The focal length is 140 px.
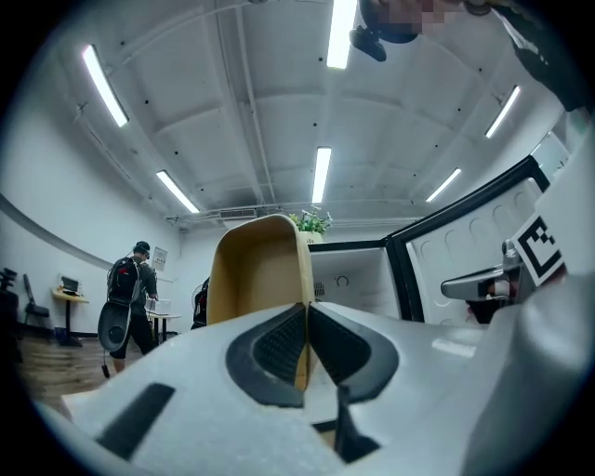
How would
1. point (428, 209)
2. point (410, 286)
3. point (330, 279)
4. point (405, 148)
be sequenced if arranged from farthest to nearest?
point (428, 209) → point (405, 148) → point (330, 279) → point (410, 286)

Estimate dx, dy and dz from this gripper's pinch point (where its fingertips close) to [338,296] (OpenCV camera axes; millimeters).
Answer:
(138, 170, 384)

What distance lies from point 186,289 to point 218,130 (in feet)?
12.730

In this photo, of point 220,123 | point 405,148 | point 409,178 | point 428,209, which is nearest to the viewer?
point 220,123

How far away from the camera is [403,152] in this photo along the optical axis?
99.33 inches

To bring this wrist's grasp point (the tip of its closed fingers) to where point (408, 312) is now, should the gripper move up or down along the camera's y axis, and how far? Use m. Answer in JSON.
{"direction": "down", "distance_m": 0.126}

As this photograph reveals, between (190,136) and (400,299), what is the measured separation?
3.163 metres

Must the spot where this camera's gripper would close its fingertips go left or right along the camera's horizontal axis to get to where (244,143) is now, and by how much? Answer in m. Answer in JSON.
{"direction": "left", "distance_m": 0.885}

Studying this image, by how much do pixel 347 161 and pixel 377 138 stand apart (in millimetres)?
811

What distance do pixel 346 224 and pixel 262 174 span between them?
237.4 centimetres

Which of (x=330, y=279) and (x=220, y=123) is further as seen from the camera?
(x=220, y=123)

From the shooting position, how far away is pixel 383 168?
2911 millimetres

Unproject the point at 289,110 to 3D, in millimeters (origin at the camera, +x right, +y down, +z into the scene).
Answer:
(-163, -1981, 1747)

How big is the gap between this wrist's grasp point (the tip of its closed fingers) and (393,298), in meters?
0.327

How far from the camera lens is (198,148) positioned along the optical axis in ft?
6.422

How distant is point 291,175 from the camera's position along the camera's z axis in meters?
2.969

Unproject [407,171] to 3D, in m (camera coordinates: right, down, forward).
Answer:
(2.862, -1.741, 2.996)

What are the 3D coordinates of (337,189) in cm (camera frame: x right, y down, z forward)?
(98.9, -127.7, 358.0)

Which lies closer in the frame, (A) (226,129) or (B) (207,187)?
(A) (226,129)

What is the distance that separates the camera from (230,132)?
1858mm

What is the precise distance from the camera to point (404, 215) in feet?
13.266

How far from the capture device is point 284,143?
228.7 cm

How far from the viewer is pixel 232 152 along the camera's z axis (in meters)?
2.222

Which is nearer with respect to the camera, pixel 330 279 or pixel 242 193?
pixel 330 279

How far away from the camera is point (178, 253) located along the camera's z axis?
3.422 metres

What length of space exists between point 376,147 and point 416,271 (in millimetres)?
3266

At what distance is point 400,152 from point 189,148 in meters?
4.358
